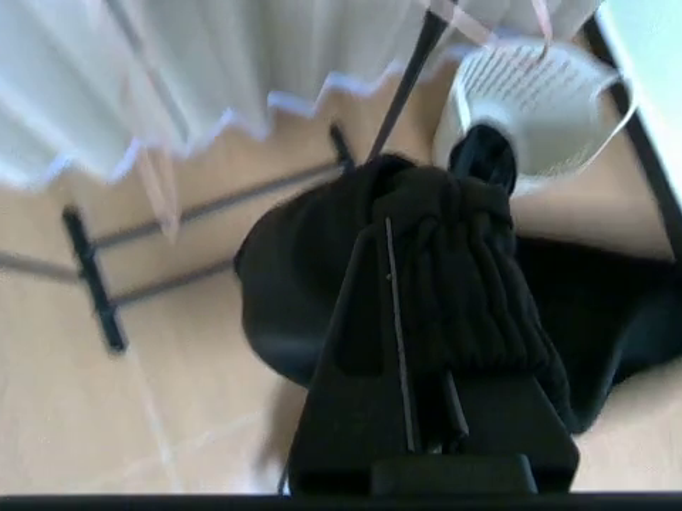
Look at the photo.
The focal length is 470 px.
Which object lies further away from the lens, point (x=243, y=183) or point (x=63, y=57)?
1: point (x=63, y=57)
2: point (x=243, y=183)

2

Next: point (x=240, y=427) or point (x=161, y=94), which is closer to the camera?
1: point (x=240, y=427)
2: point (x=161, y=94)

2

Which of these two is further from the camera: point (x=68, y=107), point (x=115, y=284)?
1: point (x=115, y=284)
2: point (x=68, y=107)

1

